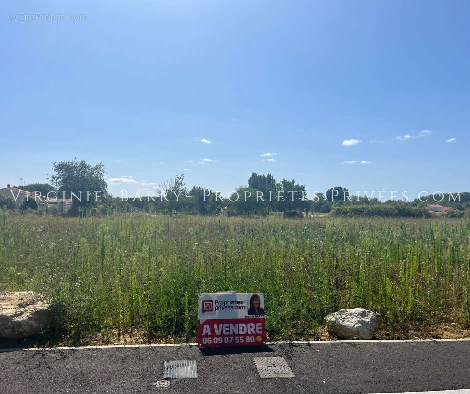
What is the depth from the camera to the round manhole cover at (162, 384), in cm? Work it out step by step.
Edges: (154, 384), (171, 384)
Actual span across the view: about 18.4 cm
Span in pixels = 171 - 154 = 17 px
Focal length: about 330 px
Distance = focal length * actual span / span in pixels = 330 * 18.4 / 17 = 357.2 cm
